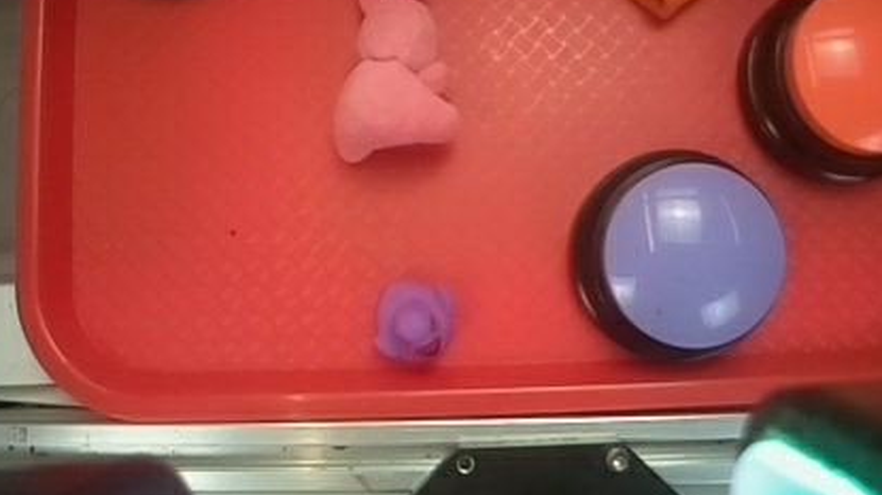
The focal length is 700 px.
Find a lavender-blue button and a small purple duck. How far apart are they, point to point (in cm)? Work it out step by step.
Lavender-blue button: pixel (685, 253), depth ≈ 25.6 cm
Small purple duck: pixel (413, 317), depth ≈ 26.6 cm
Difference in the image plane ≈ 10.3 cm
Depth difference = 26.6 - 25.6 = 1.0 cm
Distance = √(difference in the image plane² + depth difference²) = √(10.3² + 1.0²) = 10.3 cm
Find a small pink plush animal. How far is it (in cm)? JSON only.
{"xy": [398, 71], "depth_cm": 26.0}
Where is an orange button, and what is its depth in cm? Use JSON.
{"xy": [859, 71], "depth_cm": 26.3}
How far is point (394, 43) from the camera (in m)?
0.262
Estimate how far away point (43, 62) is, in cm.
27.8
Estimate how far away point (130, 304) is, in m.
0.283
